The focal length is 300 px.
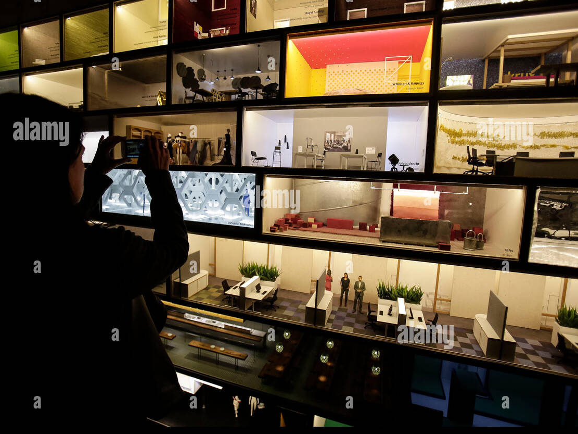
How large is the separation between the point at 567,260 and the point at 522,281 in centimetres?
60

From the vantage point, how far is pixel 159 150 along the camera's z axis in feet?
4.47

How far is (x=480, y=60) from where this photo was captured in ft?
7.60

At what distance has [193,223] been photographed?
8.45ft

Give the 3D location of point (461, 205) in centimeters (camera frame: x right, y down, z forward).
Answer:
(135, -9, 248)

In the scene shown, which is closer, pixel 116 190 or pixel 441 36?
pixel 441 36

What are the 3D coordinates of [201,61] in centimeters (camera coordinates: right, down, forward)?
(-80, -139, 272)

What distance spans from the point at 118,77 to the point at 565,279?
4.20m

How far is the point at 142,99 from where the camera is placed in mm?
3272

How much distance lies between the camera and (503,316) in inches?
77.1

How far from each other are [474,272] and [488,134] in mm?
1057

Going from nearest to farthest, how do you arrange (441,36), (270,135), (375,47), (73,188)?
(73,188), (441,36), (375,47), (270,135)

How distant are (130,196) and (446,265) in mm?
2965

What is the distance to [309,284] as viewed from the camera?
9.35ft

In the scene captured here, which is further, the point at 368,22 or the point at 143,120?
the point at 143,120

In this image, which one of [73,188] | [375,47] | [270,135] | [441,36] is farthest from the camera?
[270,135]

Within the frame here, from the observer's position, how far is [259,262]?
2.94 m

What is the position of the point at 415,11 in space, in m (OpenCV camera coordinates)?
(0.81, -1.32, 2.05)

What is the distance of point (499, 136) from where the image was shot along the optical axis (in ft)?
7.29

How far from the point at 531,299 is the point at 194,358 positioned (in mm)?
2862

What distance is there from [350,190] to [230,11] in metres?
1.79

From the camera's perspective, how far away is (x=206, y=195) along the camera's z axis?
2680mm

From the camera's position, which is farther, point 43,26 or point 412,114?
point 43,26
